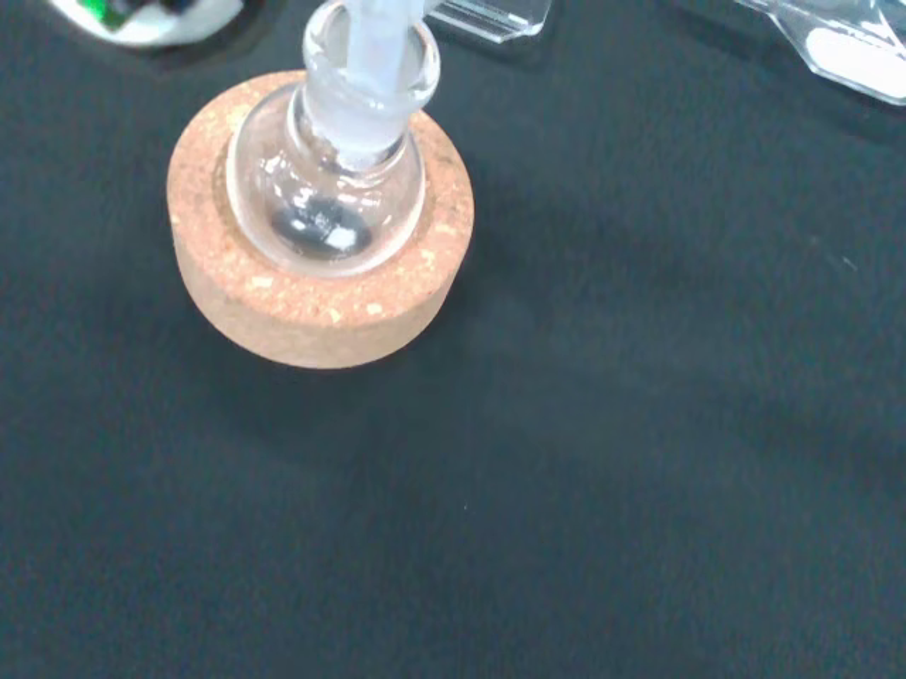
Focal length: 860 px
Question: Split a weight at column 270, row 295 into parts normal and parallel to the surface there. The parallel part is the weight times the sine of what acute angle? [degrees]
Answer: 4°

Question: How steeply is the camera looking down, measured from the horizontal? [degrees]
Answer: 63°

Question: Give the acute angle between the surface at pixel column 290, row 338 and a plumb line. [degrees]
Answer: 0°

